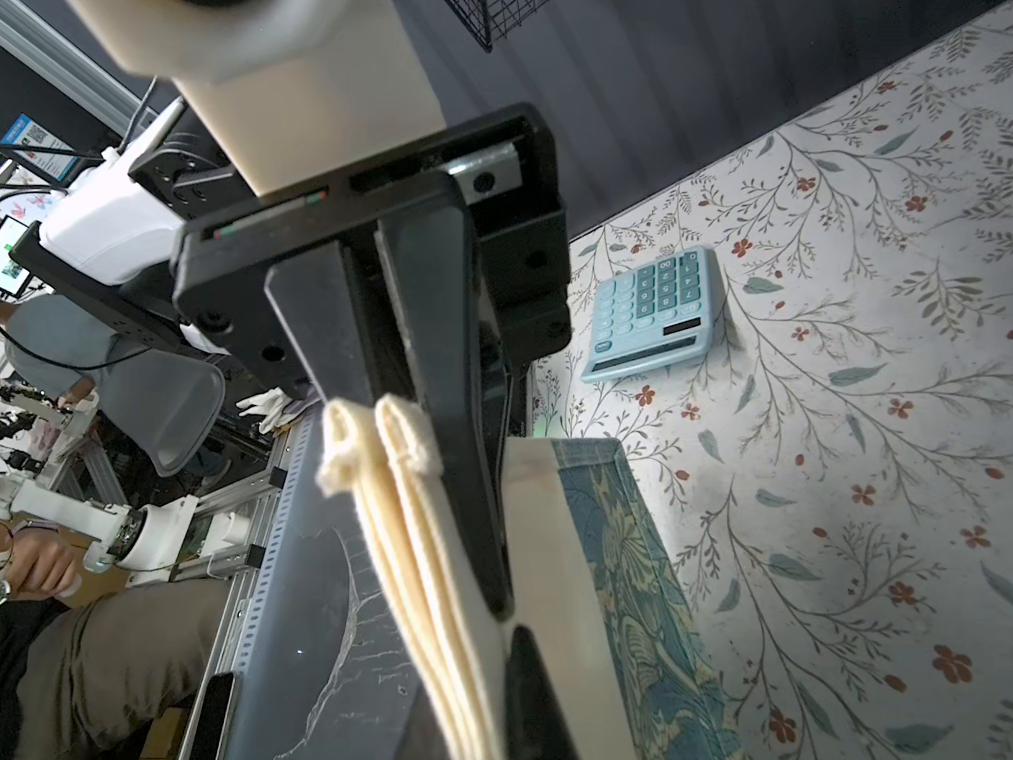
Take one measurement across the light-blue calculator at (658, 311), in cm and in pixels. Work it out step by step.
Real size ≈ 12.8 cm
Opposite edges: (591, 327), (723, 297)
Apparent size = √((723 − 591)² + (327 − 297)²) = 135 px
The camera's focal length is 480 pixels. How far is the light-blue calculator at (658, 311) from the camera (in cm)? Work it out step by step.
Distance = focal length × real size ÷ apparent size = 480 × 12.8 ÷ 135 = 45.5 cm
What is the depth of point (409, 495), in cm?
7.5
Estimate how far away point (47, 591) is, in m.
0.715
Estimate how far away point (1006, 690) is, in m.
0.249
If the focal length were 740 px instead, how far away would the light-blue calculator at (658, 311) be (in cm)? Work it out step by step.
Distance = focal length × real size ÷ apparent size = 740 × 12.8 ÷ 135 = 70.2 cm
